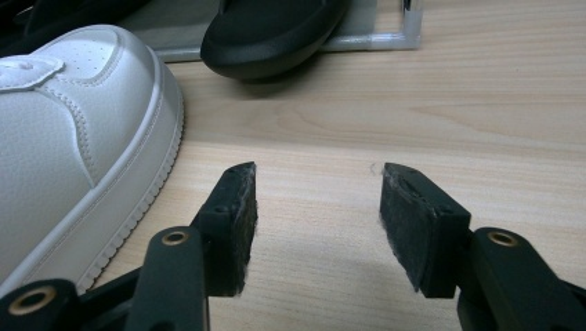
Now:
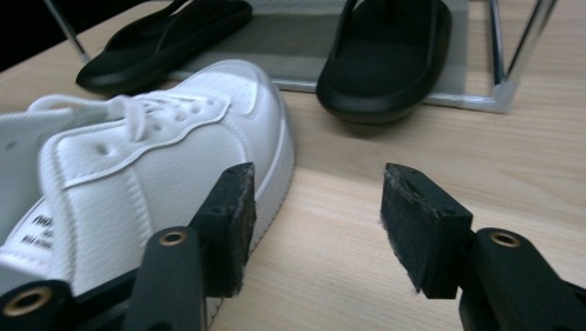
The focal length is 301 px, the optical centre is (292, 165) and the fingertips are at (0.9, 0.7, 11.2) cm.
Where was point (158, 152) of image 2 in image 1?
out of view
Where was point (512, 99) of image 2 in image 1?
[420, 31]
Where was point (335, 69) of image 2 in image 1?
[222, 24]
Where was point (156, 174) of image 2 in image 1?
out of view
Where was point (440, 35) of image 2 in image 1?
out of view
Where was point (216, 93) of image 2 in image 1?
[46, 58]
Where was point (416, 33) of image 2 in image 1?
out of view
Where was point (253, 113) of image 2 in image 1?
[100, 79]
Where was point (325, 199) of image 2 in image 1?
[214, 171]
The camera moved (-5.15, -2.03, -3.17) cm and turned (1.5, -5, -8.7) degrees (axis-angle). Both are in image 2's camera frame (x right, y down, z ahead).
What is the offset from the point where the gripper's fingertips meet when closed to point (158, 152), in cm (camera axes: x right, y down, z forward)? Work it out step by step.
Same point in image 1: out of view, so can't triangulate
Depth ≈ 12.4 cm
Right of the camera = (x - centre x) · depth / focal length = (158 - 292) · 12.4 / 301 = -5.5 cm
Down from the camera = (y - centre y) · depth / focal length = (152 - 165) · 12.4 / 301 = -0.5 cm
Offset = (right, down, depth) - fingertips = (-5.5, -0.5, 12.4) - (0.9, 0.7, 11.2) = (-6.4, -1.2, 1.2) cm
If I closed now, would that point be between the fingertips? no
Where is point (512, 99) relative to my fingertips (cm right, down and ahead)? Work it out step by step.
Same point in image 1: (420, 31)
Lens distortion: small
Corrected for the turn = (420, 31) rotated by (-1.5, 5, 8.7) degrees = (470, 58)
Shift in x = 470 - 512 = -42 px
Pixels from centre = 470 - 292 = 178 px
Depth = (focal length · move right - pixels from centre · move ahead) / shift = (301 · (-5.15) - 178 · (-3.17)) / (-42) = (-1550.15 - (-564.26)) / (-42) = -985.89 / (-42) = 23.5 cm
Right of the camera = (x - centre x) · depth / focal length = (512 - 292) · 23.5 / 301 = 17.2 cm
Down from the camera = (y - centre y) · depth / focal length = (99 - 165) · 23.5 / 301 = -5.2 cm
Offset = (right, down, depth) - fingertips = (17.2, -5.2, 23.5) - (0.9, 0.7, 11.2) = (16.3, -5.9, 12.3) cm
If I closed now, would that point be between the fingertips? no
